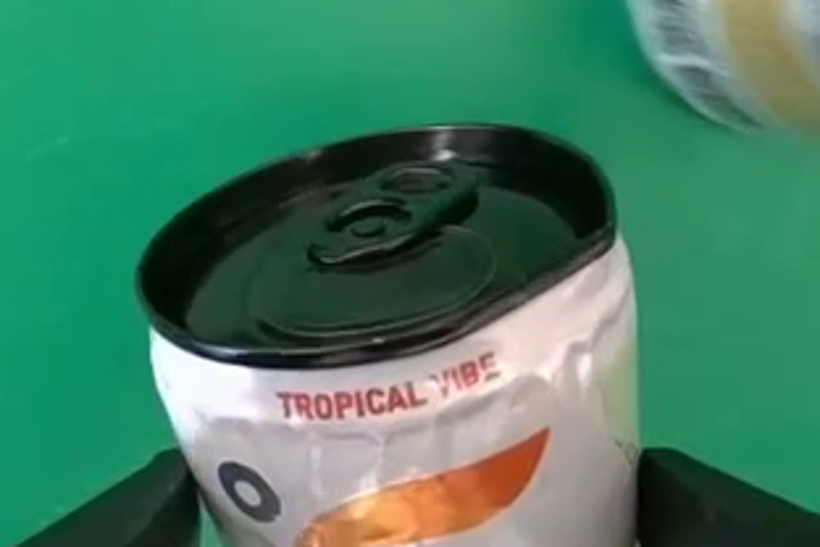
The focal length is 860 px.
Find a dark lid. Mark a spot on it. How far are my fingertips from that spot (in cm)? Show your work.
Where the fingertips would meet: pixel (442, 501), depth: about 10.9 cm
Dark lid: pixel (358, 251), depth: about 9.4 cm
Forward = object depth - fingertip depth = 9.4 - 10.9 = -1.5 cm
Right of the fingertips: about -1.1 cm
Down from the fingertips: about -3.0 cm
Distance = sqrt(forward^2 + right^2 + down^2) = sqrt((-1.5)^2 + (-1.1)^2 + (-3.0)^2) = 3.5 cm
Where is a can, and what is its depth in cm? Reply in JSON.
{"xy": [390, 303], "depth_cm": 8.4}
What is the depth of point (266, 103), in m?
0.156
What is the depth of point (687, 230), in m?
0.172
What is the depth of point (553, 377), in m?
0.082
